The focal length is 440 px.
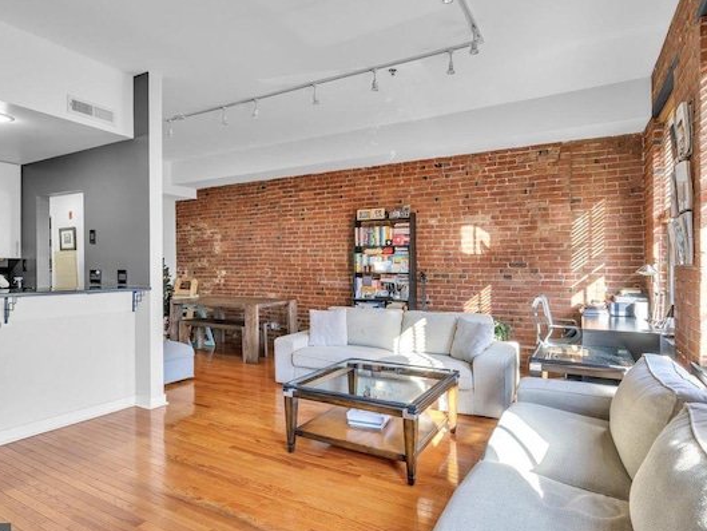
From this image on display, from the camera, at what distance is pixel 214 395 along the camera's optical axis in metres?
4.11

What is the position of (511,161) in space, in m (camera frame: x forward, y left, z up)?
(5.13, -1.83, 1.21)

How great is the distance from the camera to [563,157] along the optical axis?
4892 mm

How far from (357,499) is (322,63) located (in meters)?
3.25

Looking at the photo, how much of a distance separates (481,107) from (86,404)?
4662 mm

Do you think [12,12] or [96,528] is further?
[12,12]

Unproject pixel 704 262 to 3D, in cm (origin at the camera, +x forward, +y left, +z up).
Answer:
(228, -180, 1)

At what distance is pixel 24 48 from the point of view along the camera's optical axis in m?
3.16

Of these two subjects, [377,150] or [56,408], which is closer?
[56,408]

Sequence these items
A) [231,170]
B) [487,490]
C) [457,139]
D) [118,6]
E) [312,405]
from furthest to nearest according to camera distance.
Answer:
1. [231,170]
2. [457,139]
3. [312,405]
4. [118,6]
5. [487,490]

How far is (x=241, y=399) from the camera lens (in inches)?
157

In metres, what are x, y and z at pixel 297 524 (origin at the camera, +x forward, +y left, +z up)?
(2.04, 0.26, -1.22)

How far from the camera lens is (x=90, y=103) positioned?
140 inches

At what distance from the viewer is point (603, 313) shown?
4329mm

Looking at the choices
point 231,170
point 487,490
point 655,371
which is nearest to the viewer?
point 487,490

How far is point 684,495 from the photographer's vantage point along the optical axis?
1022 mm

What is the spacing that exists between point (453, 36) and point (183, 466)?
11.4ft

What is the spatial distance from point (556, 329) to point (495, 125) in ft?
7.71

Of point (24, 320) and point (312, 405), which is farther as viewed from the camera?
point (312, 405)

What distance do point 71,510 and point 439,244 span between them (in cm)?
447

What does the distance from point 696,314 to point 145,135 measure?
4163mm

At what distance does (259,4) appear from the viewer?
2.88 m

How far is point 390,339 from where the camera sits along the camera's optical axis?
4334 millimetres
